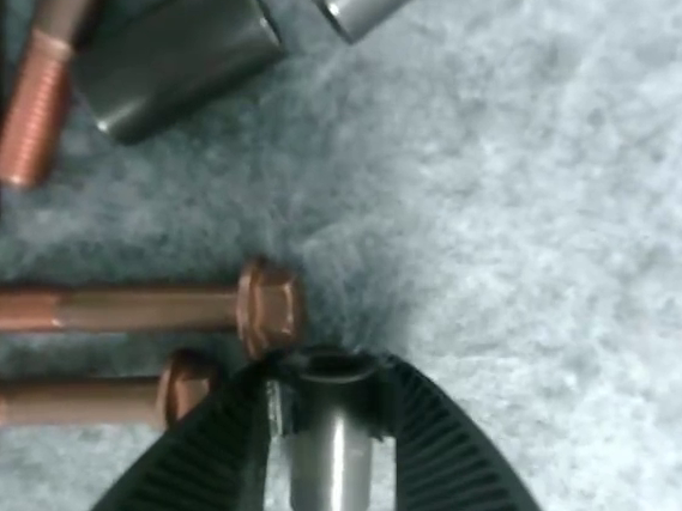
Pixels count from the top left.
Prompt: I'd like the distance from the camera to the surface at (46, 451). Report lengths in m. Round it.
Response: 0.13m

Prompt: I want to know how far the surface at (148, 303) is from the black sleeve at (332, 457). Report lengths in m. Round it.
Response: 0.05m

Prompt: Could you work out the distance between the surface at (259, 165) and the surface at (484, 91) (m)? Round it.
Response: 0.05m

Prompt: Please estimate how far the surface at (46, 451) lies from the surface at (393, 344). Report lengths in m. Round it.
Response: 0.08m

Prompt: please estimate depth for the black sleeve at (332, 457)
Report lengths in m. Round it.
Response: 0.10m

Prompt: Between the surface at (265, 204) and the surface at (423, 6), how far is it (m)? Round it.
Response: 0.05m

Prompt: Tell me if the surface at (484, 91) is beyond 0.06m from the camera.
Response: yes

